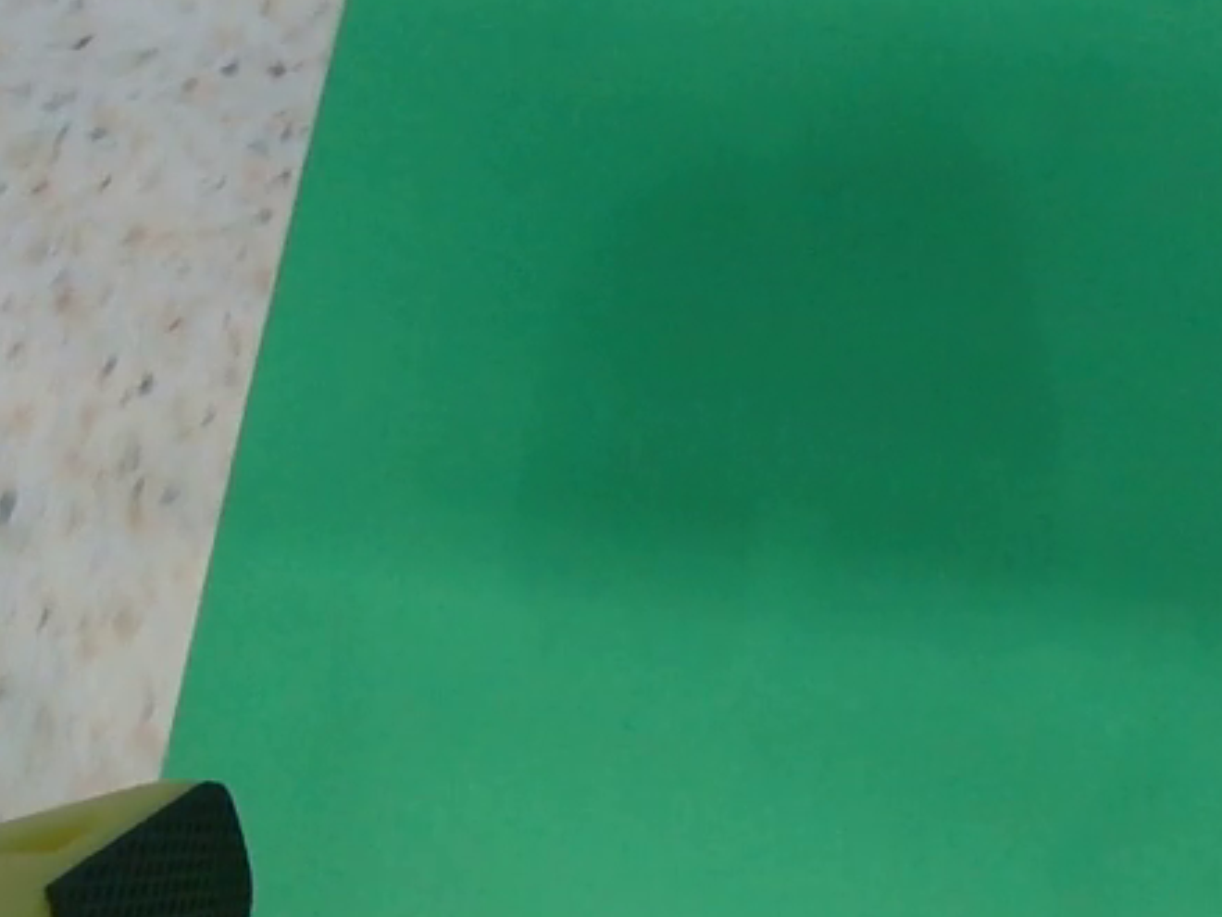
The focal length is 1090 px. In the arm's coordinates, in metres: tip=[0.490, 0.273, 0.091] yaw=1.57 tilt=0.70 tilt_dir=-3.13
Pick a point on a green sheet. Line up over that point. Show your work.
Green sheet: at (798, 596)
Going straight down, the gripper lands at: (771, 775)
Offset right in the picture ≈ 0.004 m
Offset up in the picture ≈ 0.028 m
Picture right, in the arm's axes = (cos(yaw), sin(yaw)) = (cos(1.57), sin(1.57)) = (0.001, 1.000)
Picture up, in the arm's axes = (-sin(yaw), cos(yaw)) = (-1.000, 0.001)
Move = offset right × picture right + offset up × picture up = 0.004 × (0.001, 1.000) + 0.028 × (-1.000, 0.001) = (-0.028, 0.004) m
Target = tip + move = (0.490, 0.273) + (-0.028, 0.004) = (0.462, 0.277) m
Distance to move = √((-0.028)² + 0.004²) = 0.028 m
Already lined up (within 0.02 m)? 0.028 ≥ 0.02, so no
